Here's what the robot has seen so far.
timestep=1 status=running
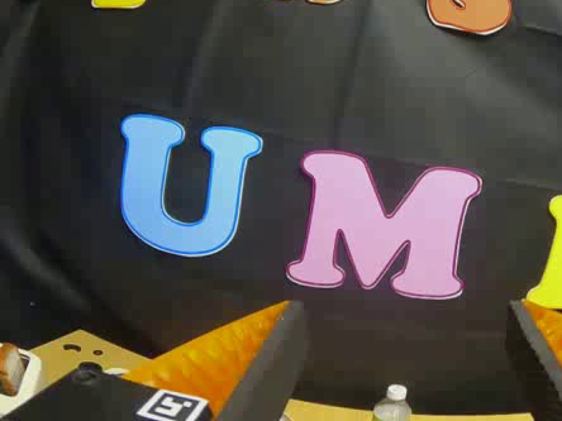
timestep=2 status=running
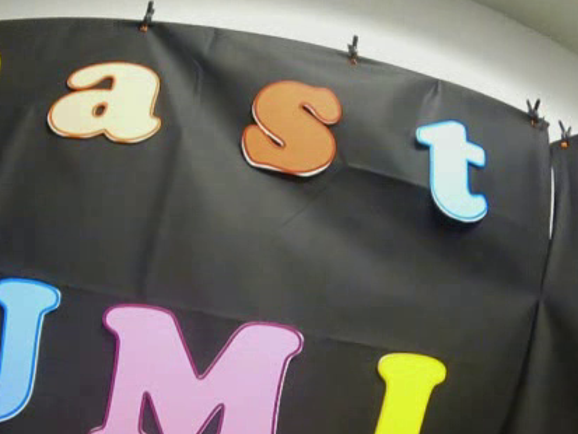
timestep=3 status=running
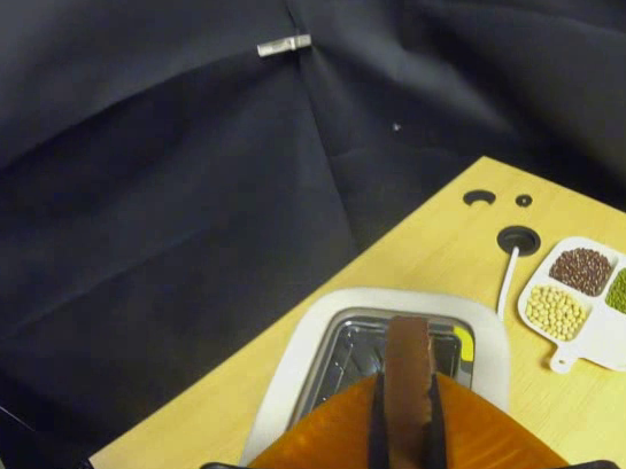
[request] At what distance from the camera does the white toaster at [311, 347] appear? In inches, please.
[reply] 8.0 in
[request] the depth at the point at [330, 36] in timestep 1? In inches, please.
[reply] 31.2 in
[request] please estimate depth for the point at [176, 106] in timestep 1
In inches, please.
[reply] 34.6 in
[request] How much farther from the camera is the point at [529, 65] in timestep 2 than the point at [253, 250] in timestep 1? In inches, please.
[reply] 26.3 in
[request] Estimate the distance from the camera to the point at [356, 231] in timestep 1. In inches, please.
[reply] 31.7 in
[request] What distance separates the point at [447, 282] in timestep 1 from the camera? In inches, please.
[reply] 30.7 in
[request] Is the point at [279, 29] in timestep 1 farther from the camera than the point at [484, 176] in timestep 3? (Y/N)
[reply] Y
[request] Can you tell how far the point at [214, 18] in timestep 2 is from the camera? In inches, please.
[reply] 46.8 in
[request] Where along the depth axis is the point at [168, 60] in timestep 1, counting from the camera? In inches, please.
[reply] 34.7 in
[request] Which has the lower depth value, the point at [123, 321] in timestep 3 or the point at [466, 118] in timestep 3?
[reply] the point at [466, 118] in timestep 3
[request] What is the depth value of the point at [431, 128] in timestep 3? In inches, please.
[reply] 26.7 in
